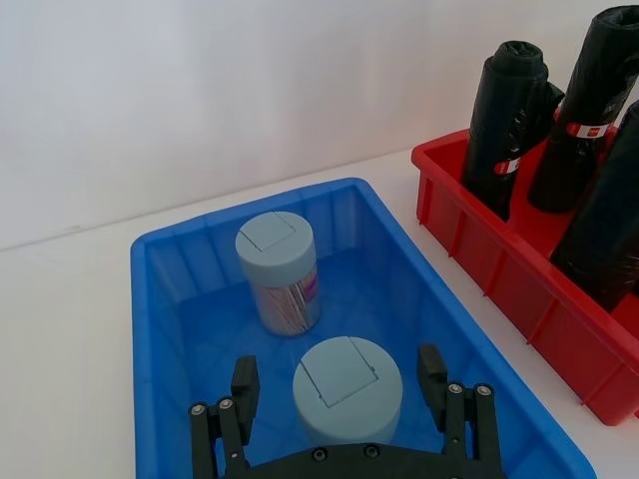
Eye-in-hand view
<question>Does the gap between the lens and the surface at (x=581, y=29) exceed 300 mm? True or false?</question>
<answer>true</answer>
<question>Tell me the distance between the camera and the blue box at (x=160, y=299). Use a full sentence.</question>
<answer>Relative to the camera, the blue box at (x=160, y=299) sits at a depth of 256 mm.</answer>
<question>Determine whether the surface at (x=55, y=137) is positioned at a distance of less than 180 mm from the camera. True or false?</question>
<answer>false</answer>
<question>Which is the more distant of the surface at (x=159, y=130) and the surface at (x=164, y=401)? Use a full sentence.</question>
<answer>Of the pair the surface at (x=159, y=130) and the surface at (x=164, y=401), the one farther out is the surface at (x=159, y=130).</answer>
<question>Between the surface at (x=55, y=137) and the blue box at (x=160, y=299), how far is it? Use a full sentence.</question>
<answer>The distance from the blue box at (x=160, y=299) to the surface at (x=55, y=137) is 172 mm.</answer>
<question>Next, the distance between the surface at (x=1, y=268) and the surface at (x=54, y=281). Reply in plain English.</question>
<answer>Straight-line distance, the surface at (x=1, y=268) to the surface at (x=54, y=281): 55 mm.</answer>
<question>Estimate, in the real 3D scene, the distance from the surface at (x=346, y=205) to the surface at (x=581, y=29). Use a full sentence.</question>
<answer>The vector from the surface at (x=346, y=205) to the surface at (x=581, y=29) has a length of 361 mm.</answer>
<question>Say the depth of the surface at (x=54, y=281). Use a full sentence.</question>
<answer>From the look of it, the surface at (x=54, y=281) is 333 mm from the camera.</answer>
